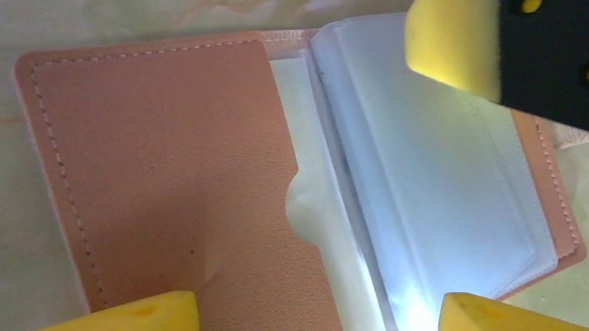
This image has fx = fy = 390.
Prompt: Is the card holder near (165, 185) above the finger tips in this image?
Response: Yes

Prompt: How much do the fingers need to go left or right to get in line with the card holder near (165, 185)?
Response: 4.0 centimeters left

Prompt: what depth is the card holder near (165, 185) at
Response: Approx. 10.1 centimeters

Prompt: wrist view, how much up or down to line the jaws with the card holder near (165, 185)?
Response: 1.8 centimeters up

